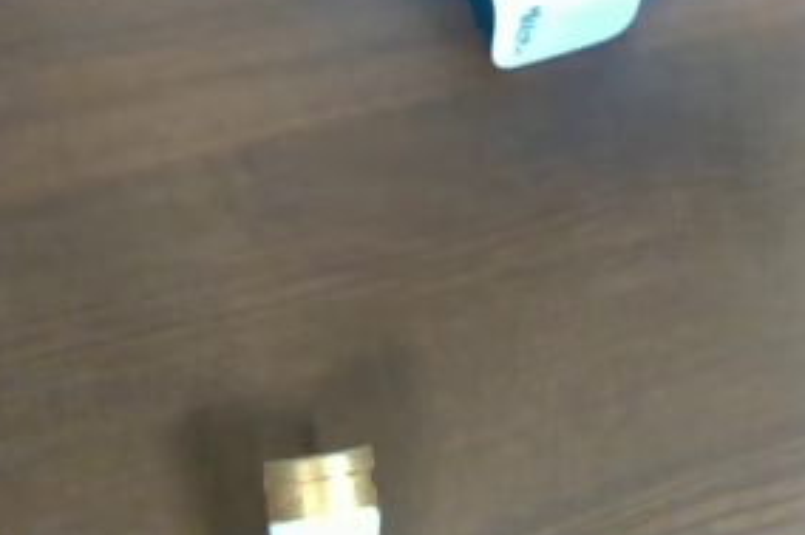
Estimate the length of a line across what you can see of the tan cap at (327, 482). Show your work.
Real size ≈ 4.2 cm
Edge pixels: (268, 493), (369, 476)
Size in the image = √((369 − 268)² + (493 − 476)²) = 102 px
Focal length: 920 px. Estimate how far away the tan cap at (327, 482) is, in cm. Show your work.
Depth = focal length × real size / size in the image = 920 × 4.2 / 102 = 37.9 cm
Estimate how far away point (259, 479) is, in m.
0.436
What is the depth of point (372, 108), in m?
0.500
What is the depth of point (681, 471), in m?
0.469
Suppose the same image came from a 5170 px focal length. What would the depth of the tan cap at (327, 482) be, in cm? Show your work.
Depth = focal length × real size / size in the image = 5170 × 4.2 / 102 = 212.9 cm
